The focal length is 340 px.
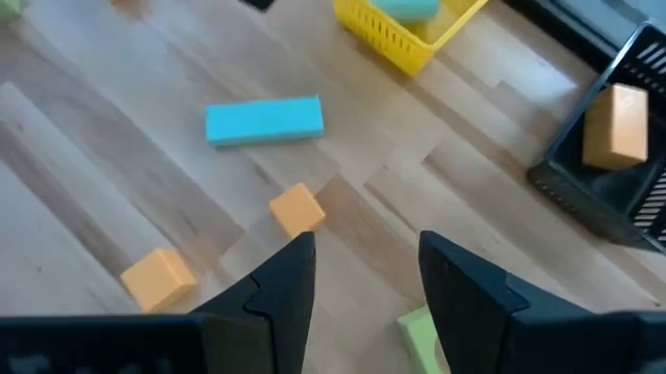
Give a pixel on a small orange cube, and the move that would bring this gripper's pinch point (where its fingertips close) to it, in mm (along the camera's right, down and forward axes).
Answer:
(299,209), offset (-38, -4, 122)

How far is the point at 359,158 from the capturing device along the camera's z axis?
27.5 cm

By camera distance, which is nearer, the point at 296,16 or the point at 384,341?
the point at 384,341

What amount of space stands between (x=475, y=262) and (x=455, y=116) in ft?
0.764

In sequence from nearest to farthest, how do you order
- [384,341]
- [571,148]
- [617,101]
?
[384,341] → [617,101] → [571,148]

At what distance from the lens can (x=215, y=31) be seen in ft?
0.965

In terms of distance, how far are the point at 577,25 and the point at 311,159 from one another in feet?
0.867

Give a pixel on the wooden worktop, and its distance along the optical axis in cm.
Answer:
(124,178), 25.8 cm

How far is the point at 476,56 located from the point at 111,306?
1.174 ft

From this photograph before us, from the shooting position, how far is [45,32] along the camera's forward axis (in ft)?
0.929

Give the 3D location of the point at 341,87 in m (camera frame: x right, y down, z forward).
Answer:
(0.002, -0.087, 0.289)

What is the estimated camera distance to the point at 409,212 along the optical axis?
26.7cm

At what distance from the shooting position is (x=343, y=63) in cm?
29.5

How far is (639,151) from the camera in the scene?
25.6cm

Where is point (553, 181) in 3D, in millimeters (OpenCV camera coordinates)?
(157, -5, 246)

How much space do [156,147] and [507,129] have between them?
0.292 m

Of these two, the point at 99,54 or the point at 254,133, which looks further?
the point at 99,54

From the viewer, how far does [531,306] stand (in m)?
0.060

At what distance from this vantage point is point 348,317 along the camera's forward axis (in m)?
0.246
